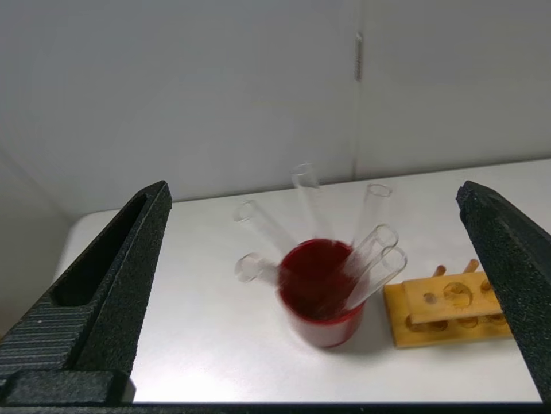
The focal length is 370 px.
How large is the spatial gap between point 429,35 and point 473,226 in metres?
0.29

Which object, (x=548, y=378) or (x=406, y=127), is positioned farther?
(x=406, y=127)

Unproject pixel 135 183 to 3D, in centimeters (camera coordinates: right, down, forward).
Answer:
(-18.3, -3.0, 48.9)

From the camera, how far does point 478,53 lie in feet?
1.17

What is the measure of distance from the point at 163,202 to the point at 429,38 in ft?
1.08

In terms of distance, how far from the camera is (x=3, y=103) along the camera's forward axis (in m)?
0.38

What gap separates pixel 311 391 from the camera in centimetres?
35.5

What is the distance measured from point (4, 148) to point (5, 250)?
243 mm

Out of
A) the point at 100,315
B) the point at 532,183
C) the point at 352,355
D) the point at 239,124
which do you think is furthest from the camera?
the point at 532,183

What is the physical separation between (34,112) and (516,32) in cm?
48.8

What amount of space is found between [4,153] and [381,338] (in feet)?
1.54

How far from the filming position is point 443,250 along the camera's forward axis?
0.42 m

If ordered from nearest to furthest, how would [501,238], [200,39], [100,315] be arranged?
[100,315], [501,238], [200,39]

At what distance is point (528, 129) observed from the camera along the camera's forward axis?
0.43 meters

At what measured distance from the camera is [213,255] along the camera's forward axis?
1.509 ft

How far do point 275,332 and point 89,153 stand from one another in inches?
11.75

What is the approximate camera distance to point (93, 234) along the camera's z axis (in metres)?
0.51

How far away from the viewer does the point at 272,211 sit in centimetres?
48.5

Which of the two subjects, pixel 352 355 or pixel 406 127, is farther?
pixel 406 127

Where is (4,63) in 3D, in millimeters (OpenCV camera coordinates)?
(-253, -133, 347)

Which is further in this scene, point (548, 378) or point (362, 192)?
point (362, 192)

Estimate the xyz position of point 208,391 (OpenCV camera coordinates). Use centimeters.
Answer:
(-6.7, 18.3, 36.8)

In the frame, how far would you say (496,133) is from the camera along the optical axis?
439 mm
